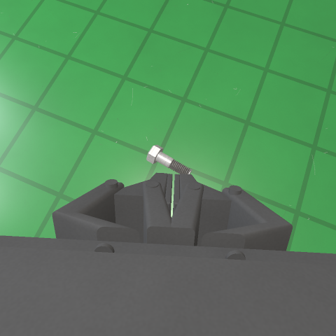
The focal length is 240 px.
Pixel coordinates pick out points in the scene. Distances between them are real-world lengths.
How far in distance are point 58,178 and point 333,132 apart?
0.21 meters

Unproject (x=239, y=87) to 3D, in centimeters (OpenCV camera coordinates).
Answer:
(6.0, -6.8, 20.0)

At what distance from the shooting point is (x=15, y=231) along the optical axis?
16.8 cm

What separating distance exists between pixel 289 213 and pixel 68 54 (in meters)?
0.22

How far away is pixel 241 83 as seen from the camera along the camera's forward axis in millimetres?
201

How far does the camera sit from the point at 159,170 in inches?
7.10

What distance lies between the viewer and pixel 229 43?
213 millimetres

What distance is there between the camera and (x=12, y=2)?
22.8 centimetres

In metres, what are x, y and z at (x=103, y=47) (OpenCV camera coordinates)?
(-0.057, -0.107, 0.213)

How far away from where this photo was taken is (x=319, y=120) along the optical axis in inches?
7.53

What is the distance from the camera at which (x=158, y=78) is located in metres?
0.20

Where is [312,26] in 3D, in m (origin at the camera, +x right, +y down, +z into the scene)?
(0.132, -0.129, 0.218)

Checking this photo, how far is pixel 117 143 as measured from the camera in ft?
0.61

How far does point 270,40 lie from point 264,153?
10.8 cm

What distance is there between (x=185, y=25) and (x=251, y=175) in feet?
0.49

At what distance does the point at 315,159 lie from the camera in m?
0.18

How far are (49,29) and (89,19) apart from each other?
0.04 m
